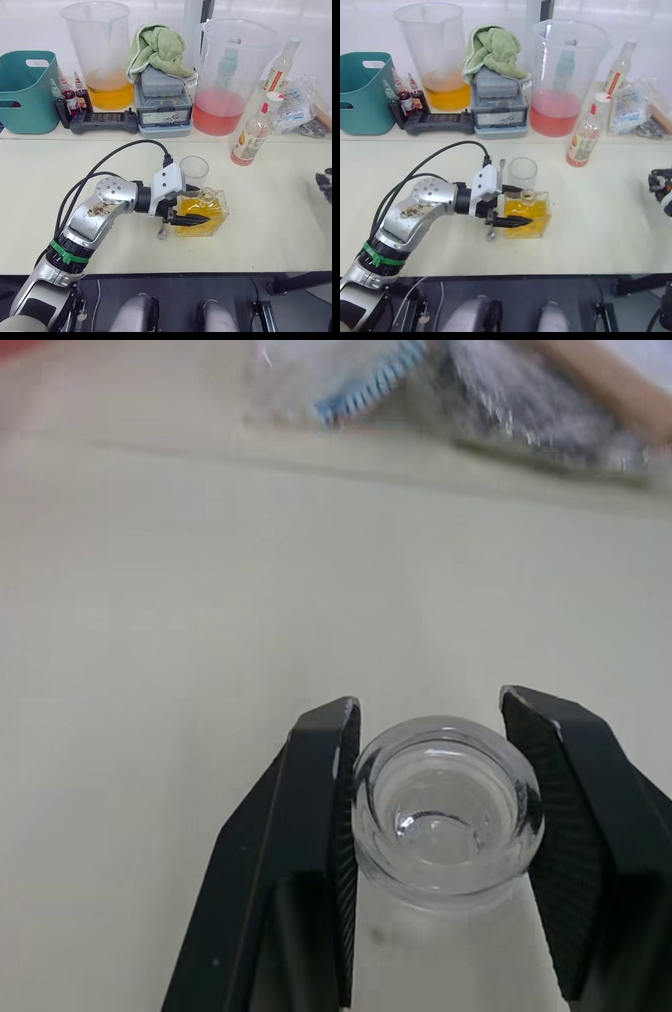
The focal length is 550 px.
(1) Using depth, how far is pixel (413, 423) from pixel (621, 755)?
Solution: They're about 24.0 centimeters apart.
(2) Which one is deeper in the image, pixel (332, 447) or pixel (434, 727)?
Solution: The farther one is pixel (332, 447).
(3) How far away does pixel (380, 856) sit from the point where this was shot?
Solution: Roughly 7.5 centimeters.
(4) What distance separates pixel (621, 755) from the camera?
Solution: 6.7 centimeters.
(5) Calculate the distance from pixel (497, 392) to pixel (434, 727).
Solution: Close to 24.0 centimeters.
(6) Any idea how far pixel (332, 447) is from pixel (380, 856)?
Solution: Estimated: 23.7 centimeters.
